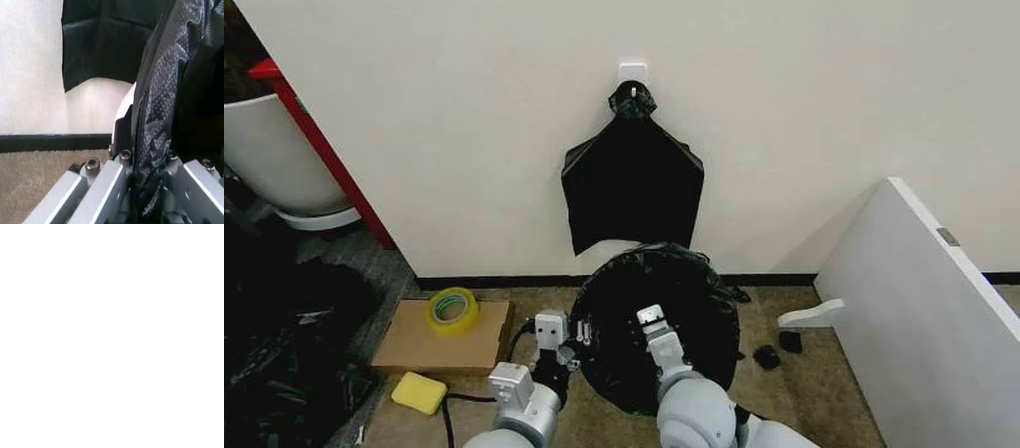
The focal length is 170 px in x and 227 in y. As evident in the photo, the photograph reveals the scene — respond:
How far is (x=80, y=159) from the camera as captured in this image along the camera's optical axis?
0.52 m

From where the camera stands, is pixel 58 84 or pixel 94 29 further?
pixel 58 84

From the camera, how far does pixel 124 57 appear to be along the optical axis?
0.38 m

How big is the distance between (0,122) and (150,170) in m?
0.47

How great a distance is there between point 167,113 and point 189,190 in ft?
0.10

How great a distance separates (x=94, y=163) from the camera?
97 mm

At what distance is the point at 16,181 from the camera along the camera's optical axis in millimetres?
448

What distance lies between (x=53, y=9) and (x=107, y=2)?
0.11 metres

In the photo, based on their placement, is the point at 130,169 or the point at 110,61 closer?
the point at 130,169

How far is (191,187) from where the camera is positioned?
7.3 centimetres

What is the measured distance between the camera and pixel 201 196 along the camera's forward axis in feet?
0.22

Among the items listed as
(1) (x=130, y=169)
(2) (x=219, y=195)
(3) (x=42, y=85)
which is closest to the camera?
(2) (x=219, y=195)

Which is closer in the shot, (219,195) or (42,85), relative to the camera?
(219,195)

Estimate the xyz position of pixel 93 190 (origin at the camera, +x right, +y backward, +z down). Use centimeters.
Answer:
(-0.8, -7.1, 2.5)

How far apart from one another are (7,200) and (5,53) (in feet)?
0.87

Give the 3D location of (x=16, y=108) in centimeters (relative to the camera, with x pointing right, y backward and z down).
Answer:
(-23.9, -42.7, -0.7)

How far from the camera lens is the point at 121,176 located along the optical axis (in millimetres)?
80

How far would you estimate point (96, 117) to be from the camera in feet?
1.62

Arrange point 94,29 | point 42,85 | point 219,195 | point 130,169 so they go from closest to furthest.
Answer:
point 219,195 → point 130,169 → point 94,29 → point 42,85

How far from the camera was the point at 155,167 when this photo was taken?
0.08m

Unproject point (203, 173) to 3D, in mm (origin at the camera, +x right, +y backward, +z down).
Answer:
(43, -73, 21)

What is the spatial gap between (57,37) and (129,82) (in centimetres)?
18.5
